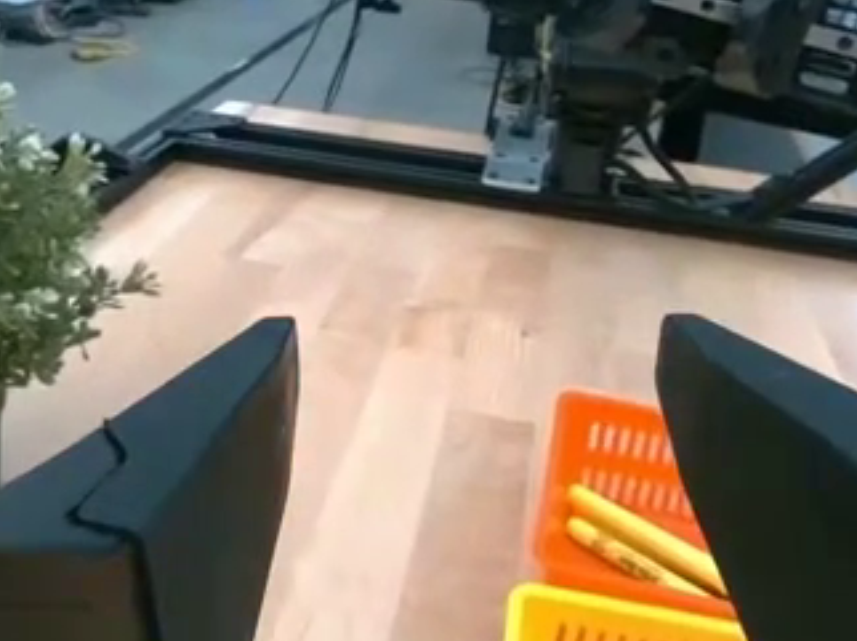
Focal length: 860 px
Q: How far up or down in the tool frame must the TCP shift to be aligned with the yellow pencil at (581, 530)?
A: 8.5 inches down
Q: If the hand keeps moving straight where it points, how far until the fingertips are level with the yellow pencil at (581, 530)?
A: 8.8 inches
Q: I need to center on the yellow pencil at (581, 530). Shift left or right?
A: Right
